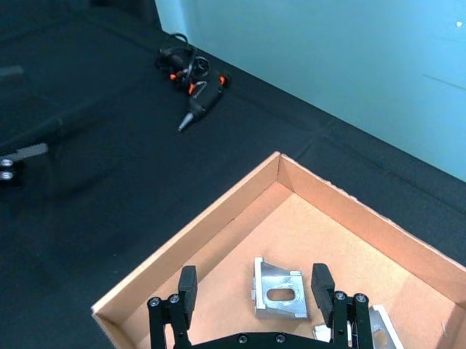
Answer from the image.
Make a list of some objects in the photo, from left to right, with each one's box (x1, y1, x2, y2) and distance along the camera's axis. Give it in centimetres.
1. cardboard box: [92, 153, 466, 349]; 28.0 cm
2. silver metal bracket: [252, 257, 308, 318]; 22.6 cm
3. silver metal bracket: [313, 305, 403, 349]; 17.5 cm

